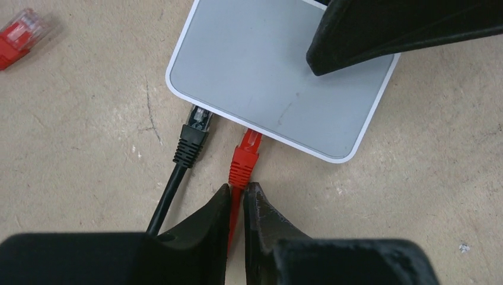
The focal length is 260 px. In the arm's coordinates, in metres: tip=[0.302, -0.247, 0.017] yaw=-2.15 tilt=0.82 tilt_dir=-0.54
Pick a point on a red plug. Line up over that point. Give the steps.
Red plug: at (26, 29)
Spot straight below the gripper: (242, 185)
Gap right in the image ≈ -0.123 m
Gap up in the image ≈ 0.089 m
Image right, in the arm's axes = (cos(yaw), sin(yaw)) = (cos(-2.15), sin(-2.15)) = (-0.547, -0.837)
Image up, in the arm's axes = (-sin(yaw), cos(yaw)) = (0.837, -0.547)
Move = gap right × image right + gap up × image up = -0.123 × (-0.547, -0.837) + 0.089 × (0.837, -0.547) = (0.142, 0.054) m
Target = tip + move = (0.302, -0.247) + (0.142, 0.054) = (0.444, -0.193) m
Distance to move = √(0.142² + 0.054²) = 0.152 m
Lined up before moving (within 0.02 m)? 0.152 ≥ 0.02, so no
